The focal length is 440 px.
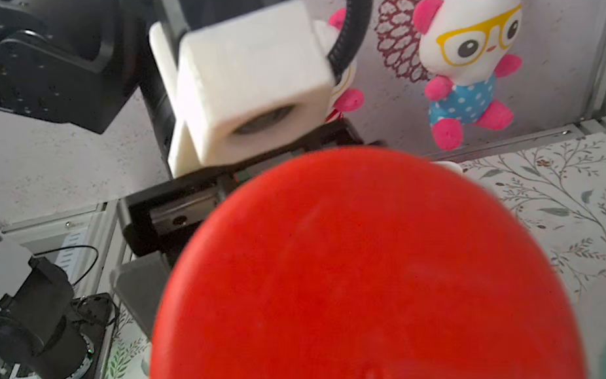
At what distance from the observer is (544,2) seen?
2.145 feet

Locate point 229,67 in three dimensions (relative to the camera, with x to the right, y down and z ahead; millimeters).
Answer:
(-17, -25, 101)

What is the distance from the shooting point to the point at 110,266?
62.5cm

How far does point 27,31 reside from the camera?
19.7 cm

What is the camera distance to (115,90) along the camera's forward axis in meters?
0.215

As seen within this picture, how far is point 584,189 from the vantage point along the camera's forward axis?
60.0cm

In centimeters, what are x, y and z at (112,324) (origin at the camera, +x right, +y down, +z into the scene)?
(-25.5, 16.7, 54.1)

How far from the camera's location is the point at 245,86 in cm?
10.1

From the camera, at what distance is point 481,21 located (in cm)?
56.3

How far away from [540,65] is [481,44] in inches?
7.13

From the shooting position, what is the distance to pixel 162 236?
0.165 m

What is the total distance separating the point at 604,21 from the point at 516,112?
0.145 metres

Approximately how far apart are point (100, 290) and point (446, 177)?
628 mm

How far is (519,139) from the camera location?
2.385ft

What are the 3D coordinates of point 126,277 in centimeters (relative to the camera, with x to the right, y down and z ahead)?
(-6.2, 2.9, 14.5)

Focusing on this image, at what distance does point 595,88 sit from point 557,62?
0.261 feet

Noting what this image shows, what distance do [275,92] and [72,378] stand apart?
0.506m

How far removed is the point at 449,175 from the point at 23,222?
0.871 m
